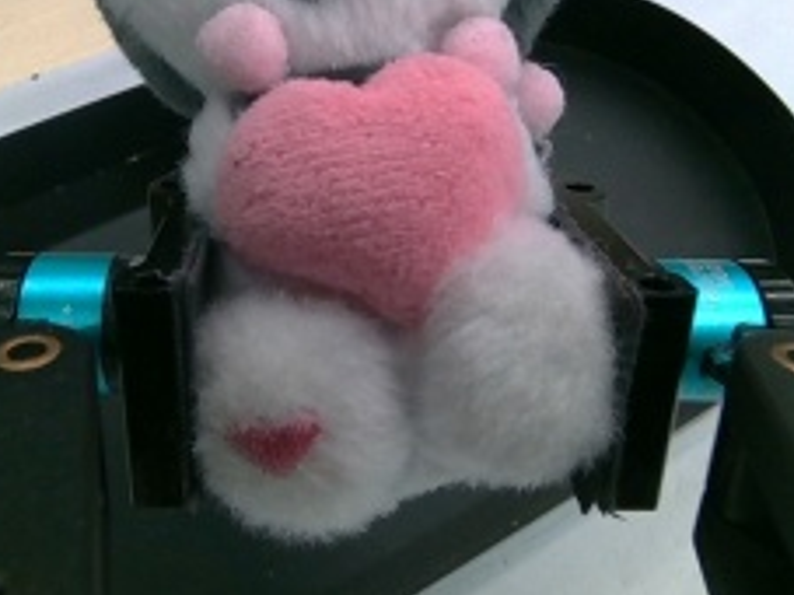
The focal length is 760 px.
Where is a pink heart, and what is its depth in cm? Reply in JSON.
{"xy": [372, 173], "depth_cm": 7.3}
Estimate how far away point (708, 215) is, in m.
0.237
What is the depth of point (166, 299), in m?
0.075
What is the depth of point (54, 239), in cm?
23.4
